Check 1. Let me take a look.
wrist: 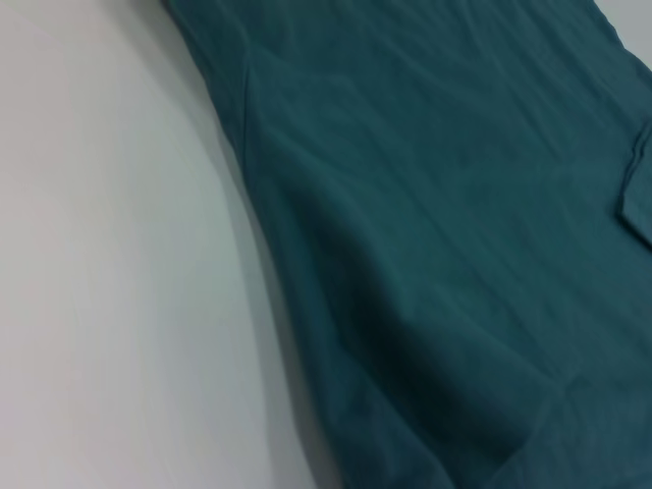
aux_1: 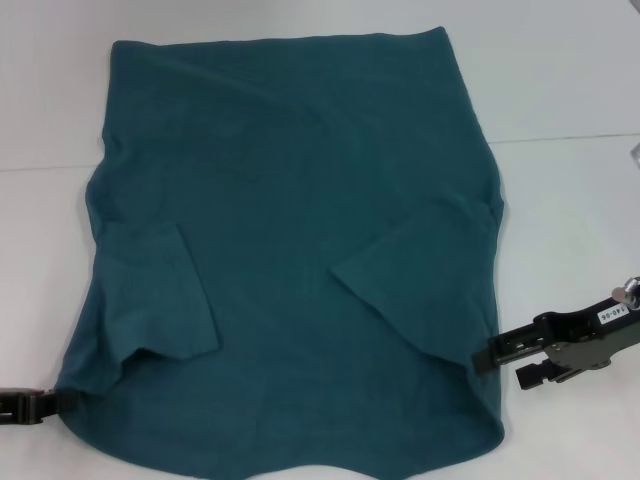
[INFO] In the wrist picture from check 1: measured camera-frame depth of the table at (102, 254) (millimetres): 215
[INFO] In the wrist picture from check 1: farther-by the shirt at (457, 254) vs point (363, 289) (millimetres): 61
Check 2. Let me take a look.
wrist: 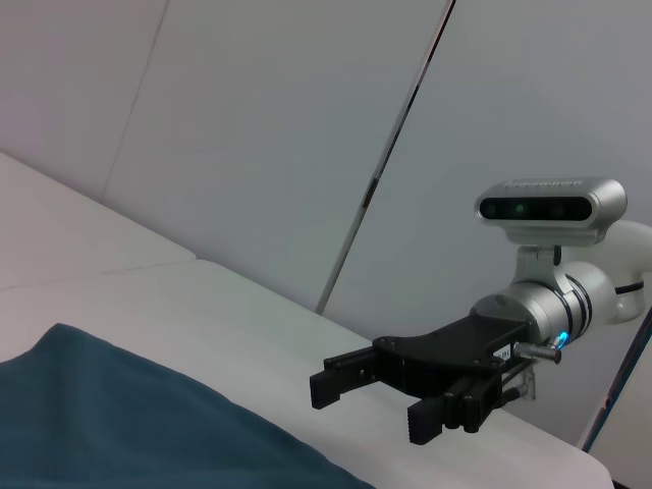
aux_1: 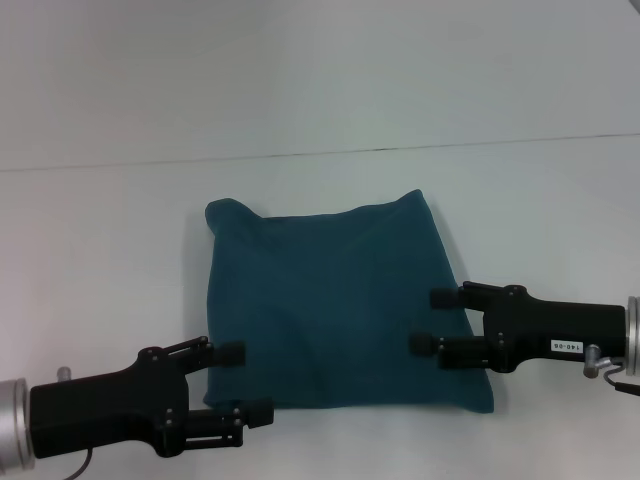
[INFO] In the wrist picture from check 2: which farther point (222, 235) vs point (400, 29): point (222, 235)
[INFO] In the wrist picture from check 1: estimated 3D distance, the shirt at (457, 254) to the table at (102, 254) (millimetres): 162
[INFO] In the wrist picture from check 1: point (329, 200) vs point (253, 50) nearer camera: point (329, 200)
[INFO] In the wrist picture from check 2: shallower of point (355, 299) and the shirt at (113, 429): shirt at (113, 429)
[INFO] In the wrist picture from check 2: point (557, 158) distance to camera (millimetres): 723
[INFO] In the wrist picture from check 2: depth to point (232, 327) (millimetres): 676
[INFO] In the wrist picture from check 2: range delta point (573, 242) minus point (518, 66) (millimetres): -318
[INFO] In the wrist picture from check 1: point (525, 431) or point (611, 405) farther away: point (611, 405)
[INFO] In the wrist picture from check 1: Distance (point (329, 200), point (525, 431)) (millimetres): 113
